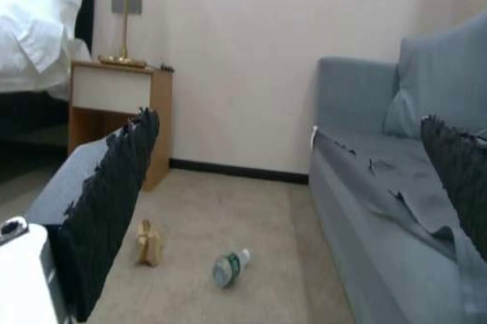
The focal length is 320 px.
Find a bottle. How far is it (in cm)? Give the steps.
Position in the image: (230, 264)
Edges: (219, 257), (239, 272)
Size in pixels = sqrt((239 - 219)**2 + (272 - 257)**2) = 25 px
Actual size ~ 7.5 cm
Distance = focal length * actual size / size in pixels = 320 * 7.5 / 25 = 96.0 cm
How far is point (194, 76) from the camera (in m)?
1.883
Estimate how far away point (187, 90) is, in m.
1.886
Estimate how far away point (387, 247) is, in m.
0.579
